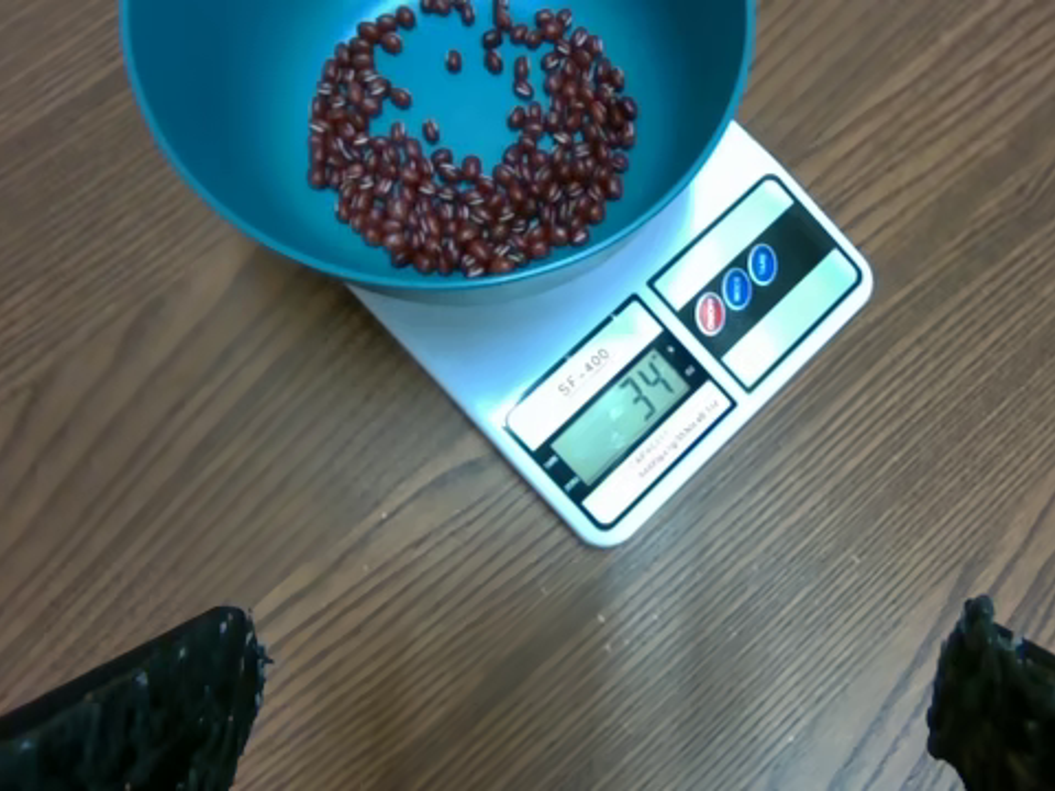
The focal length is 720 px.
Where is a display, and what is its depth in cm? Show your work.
Position in the image: (647, 392)
Edges: (569, 464), (674, 367)
Size in pixels = √((674 - 569)² + (464 - 367)²) = 143 px
Physical size ≈ 5.2 cm
Distance = focal length × physical size / size in pixels = 720 × 5.2 / 143 = 26.2 cm
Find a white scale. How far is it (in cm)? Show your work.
Position in the image: (609, 372)
Edges: (479, 425), (772, 156)
Size in pixels = √((772 - 479)² + (425 - 156)²) = 398 px
Physical size ≈ 15.2 cm
Distance = focal length × physical size / size in pixels = 720 × 15.2 / 398 = 27.5 cm
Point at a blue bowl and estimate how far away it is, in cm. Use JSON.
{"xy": [227, 56], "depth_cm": 21.6}
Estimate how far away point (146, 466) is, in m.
0.258
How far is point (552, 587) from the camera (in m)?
0.260
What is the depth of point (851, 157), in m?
0.303
